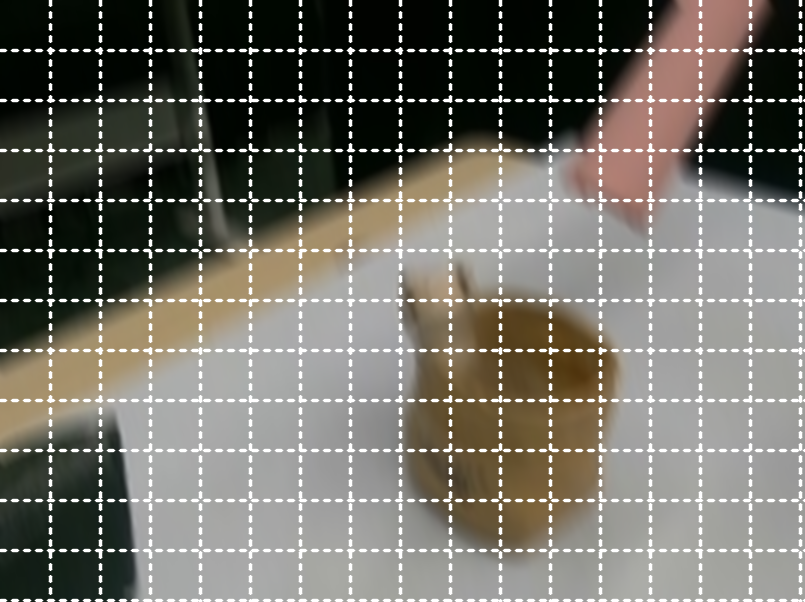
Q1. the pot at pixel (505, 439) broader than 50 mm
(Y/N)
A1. Y.

